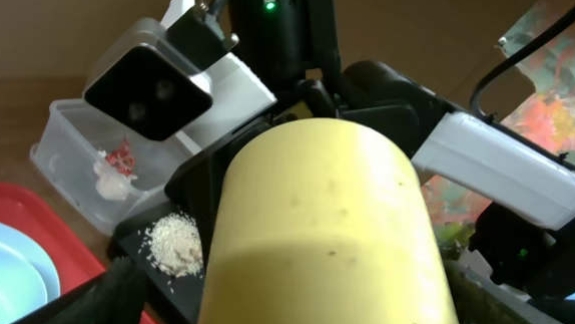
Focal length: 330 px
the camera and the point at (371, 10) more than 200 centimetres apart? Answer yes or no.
no

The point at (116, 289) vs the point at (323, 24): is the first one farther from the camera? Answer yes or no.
no

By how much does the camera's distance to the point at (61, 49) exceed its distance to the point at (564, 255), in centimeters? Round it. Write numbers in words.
thirty-one centimetres

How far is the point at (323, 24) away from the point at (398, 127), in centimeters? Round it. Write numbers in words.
eight centimetres

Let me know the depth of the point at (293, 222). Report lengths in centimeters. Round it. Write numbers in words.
eight centimetres

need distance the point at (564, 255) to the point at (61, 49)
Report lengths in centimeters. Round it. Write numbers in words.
seventy-nine centimetres

